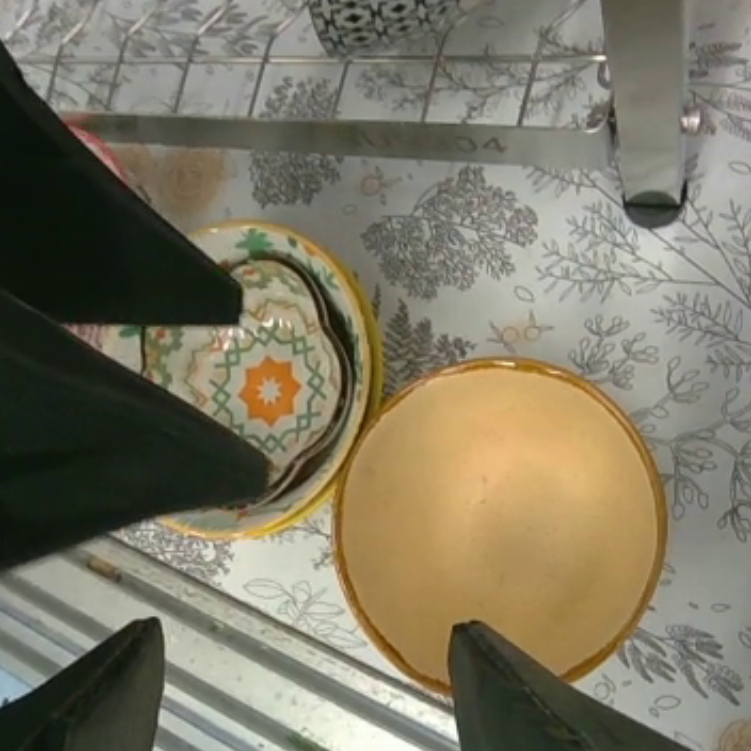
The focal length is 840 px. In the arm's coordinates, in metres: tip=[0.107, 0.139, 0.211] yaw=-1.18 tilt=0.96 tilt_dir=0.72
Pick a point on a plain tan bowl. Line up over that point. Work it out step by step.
Plain tan bowl: pixel (500, 496)
Spot straight below the gripper: (517, 543)
Error right in the picture ≈ -0.007 m
Error up in the picture ≈ 0.018 m
Picture right, in the arm's axes = (cos(yaw), sin(yaw)) = (cos(-1.18), sin(-1.18)) = (0.381, -0.925)
Picture up, in the arm's axes = (-sin(yaw), cos(yaw)) = (0.925, 0.381)
Move = error right * picture right + error up * picture up = -0.007 * (0.381, -0.925) + 0.018 * (0.925, 0.381) = (0.014, 0.013) m
New position = tip + move = (0.107, 0.139) + (0.014, 0.013) = (0.121, 0.152) m
Distance to move = sqrt(0.014^2 + 0.013^2) = 0.019 m
Already lined up (within 0.02 m)? 0.019 < 0.02, so yes
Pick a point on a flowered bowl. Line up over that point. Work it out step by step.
Flowered bowl: pixel (235, 244)
Spot straight below the gripper: (517, 543)
Error right in the picture ≈ -0.101 m
Error up in the picture ≈ 0.118 m
Picture right, in the arm's axes = (cos(yaw), sin(yaw)) = (cos(-1.18), sin(-1.18)) = (0.381, -0.925)
Picture up, in the arm's axes = (-sin(yaw), cos(yaw)) = (0.925, 0.381)
Move = error right * picture right + error up * picture up = -0.101 * (0.381, -0.925) + 0.118 * (0.925, 0.381) = (0.071, 0.138) m
New position = tip + move = (0.107, 0.139) + (0.071, 0.138) = (0.178, 0.277) m
Distance to move = sqrt(0.071^2 + 0.138^2) = 0.155 m
Already lined up (within 0.02 m)? 0.155 >= 0.02, so no
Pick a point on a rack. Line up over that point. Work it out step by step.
Rack: pixel (124, 48)
Spot straight below the gripper: (517, 543)
Error right in the picture ≈ -0.205 m
Error up in the picture ≈ 0.254 m
Picture right, in the arm's axes = (cos(yaw), sin(yaw)) = (cos(-1.18), sin(-1.18)) = (0.381, -0.925)
Picture up, in the arm's axes = (-sin(yaw), cos(yaw)) = (0.925, 0.381)
Move = error right * picture right + error up * picture up = -0.205 * (0.381, -0.925) + 0.254 * (0.925, 0.381) = (0.157, 0.286) m
New position = tip + move = (0.107, 0.139) + (0.157, 0.286) = (0.264, 0.425) m
Distance to move = sqrt(0.157^2 + 0.286^2) = 0.326 m
Already lined up (within 0.02 m)? 0.326 >= 0.02, so no
